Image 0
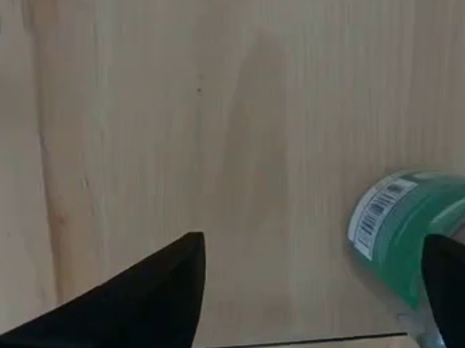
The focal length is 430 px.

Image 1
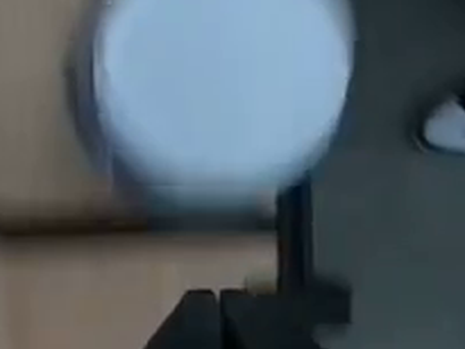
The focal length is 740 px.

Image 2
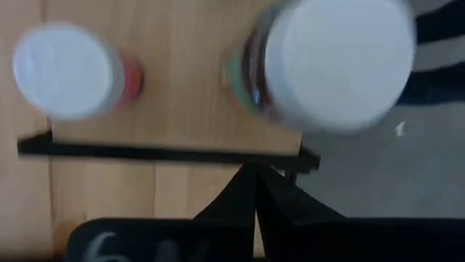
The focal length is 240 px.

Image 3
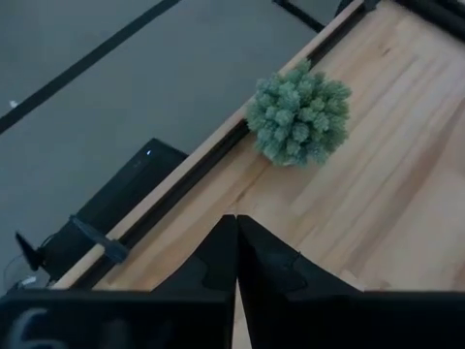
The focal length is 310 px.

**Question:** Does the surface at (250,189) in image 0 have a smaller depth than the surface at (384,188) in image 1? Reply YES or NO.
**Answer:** YES

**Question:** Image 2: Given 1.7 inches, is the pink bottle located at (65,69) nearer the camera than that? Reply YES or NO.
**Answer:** NO

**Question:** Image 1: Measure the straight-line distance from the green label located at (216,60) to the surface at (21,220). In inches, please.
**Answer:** 4

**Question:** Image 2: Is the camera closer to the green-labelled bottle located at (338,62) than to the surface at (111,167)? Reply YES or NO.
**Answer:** YES

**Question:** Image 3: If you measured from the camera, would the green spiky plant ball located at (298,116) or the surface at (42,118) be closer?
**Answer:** green spiky plant ball located at (298,116)

